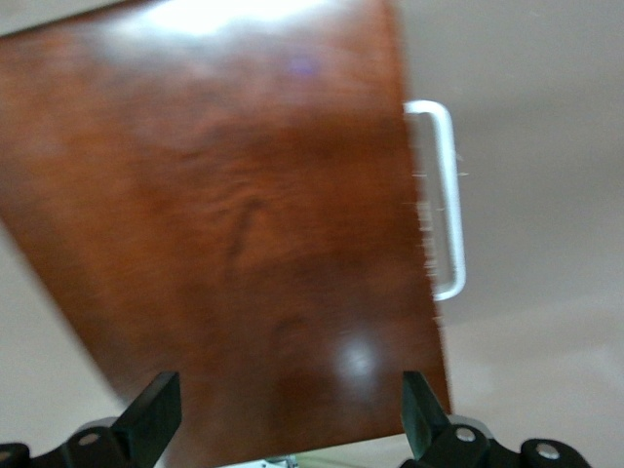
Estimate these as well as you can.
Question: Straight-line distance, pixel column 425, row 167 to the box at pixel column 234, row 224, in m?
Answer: 0.28m.

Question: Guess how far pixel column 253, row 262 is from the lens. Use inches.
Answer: 10in.

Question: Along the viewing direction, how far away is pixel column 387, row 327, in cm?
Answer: 27cm.

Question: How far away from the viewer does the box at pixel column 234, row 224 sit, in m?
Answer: 0.24m.

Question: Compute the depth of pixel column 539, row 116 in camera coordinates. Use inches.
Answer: 16in.

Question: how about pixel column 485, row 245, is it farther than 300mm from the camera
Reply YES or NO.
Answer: YES.

